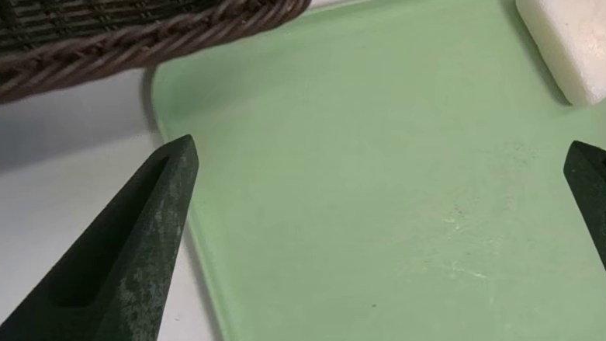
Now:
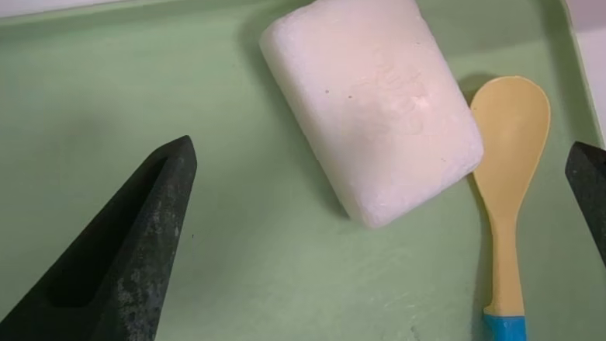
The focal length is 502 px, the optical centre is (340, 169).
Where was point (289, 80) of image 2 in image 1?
[543, 19]
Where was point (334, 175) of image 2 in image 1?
[568, 73]
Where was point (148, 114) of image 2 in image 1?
[456, 44]
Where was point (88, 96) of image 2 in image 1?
[425, 34]
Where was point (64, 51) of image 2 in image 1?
[411, 9]
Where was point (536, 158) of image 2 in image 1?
out of view
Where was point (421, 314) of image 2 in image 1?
out of view
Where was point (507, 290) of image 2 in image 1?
out of view
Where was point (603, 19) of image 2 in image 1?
out of view
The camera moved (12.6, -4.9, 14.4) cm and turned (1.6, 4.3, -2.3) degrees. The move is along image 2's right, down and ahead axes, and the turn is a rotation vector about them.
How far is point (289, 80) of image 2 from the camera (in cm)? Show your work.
In image 1: (543, 19)
Lens distortion: small
Corrected for the turn = (543, 19) rotated by (-1.6, -4.3, 2.3) degrees = (504, 45)
Shift in x = 504 − 289 = 215 px
Pixels from centre = 504 − 340 = 164 px
Depth = (focal length × move right − pixels from centre × move ahead) ÷ shift = (502 × 12.6 − 164 × 14.4) ÷ 215 = (6325.2 − 2361.6) ÷ 215 = 3963.6 ÷ 215 = 18.4 cm
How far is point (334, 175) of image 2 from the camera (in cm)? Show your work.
In image 1: (568, 73)
Lens distortion: small
Corrected for the turn = (568, 73) rotated by (-1.6, -4.3, 2.3) degrees = (526, 98)
Shift in x = 526 − 334 = 192 px
Pixels from centre = 526 − 340 = 186 px
Depth = (focal length × move right − pixels from centre × move ahead) ÷ shift = (502 × 12.6 − 186 × 14.4) ÷ 192 = (6325.2 − 2678.4) ÷ 192 = 3646.8 ÷ 192 = 19.0 cm
